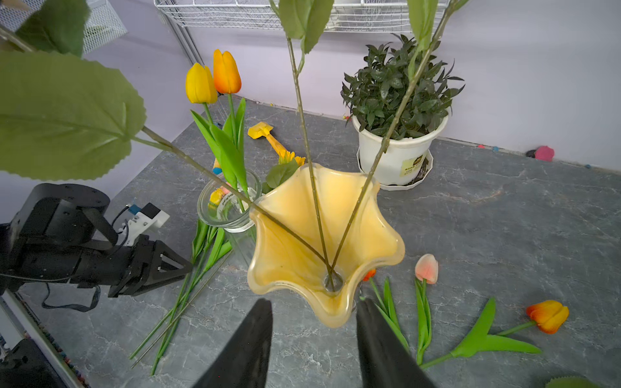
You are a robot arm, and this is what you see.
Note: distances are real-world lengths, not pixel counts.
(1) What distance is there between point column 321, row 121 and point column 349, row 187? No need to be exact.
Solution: 45 centimeters
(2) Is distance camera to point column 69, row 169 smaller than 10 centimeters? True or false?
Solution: False
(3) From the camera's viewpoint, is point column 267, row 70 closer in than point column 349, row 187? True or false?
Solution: False
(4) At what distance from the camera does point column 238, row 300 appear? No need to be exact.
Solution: 40 centimeters
